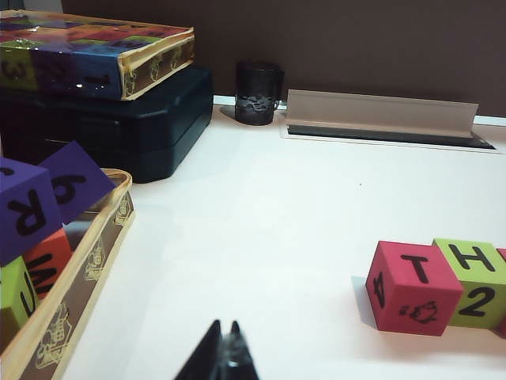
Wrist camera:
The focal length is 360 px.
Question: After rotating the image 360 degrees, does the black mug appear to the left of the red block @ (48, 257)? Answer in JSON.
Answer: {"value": "no"}

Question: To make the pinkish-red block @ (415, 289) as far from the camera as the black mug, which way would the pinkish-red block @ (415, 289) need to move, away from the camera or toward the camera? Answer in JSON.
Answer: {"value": "away from the camera"}

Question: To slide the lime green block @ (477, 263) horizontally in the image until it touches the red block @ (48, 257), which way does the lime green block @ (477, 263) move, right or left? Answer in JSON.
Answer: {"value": "left"}

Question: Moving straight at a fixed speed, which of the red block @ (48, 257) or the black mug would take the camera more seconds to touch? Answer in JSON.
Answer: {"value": "the black mug"}

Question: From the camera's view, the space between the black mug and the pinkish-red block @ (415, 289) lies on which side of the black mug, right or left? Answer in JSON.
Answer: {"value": "right"}

